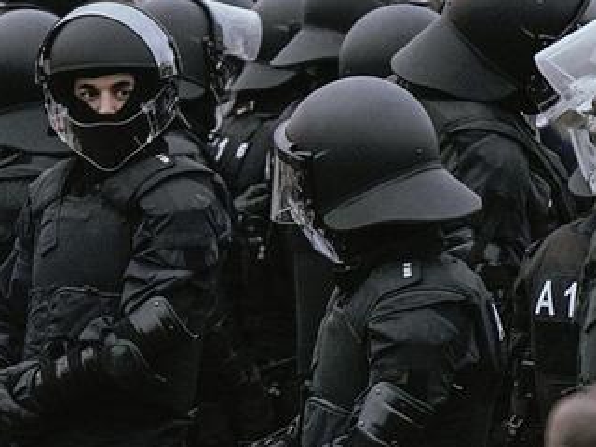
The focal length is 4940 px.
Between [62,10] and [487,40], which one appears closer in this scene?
[487,40]

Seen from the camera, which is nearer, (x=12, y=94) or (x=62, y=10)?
(x=12, y=94)

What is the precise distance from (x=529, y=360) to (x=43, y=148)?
3.68 meters

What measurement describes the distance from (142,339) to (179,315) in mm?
238

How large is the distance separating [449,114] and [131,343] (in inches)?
48.8

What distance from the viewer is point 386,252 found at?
1172 cm

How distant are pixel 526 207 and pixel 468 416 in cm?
215

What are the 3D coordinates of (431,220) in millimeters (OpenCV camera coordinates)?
(314, -7, 11660)

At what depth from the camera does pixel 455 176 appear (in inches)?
538

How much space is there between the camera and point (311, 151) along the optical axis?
1213 cm

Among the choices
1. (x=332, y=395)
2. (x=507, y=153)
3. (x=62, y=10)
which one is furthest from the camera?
(x=62, y=10)

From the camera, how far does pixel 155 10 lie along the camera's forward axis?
16.8 metres

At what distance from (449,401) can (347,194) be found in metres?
0.85

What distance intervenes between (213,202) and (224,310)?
0.75m

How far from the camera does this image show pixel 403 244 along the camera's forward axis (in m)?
11.7

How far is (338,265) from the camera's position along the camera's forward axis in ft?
39.4

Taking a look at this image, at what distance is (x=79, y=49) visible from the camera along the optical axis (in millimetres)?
13990

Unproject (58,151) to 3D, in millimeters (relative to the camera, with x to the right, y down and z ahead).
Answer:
(-749, -224, 15476)

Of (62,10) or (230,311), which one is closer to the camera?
(230,311)

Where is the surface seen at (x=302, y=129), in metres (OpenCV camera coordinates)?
(0.01, -0.23, 12.26)

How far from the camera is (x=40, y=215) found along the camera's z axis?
14.2m

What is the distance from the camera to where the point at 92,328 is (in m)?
13.6

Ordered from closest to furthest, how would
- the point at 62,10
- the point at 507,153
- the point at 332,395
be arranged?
1. the point at 332,395
2. the point at 507,153
3. the point at 62,10
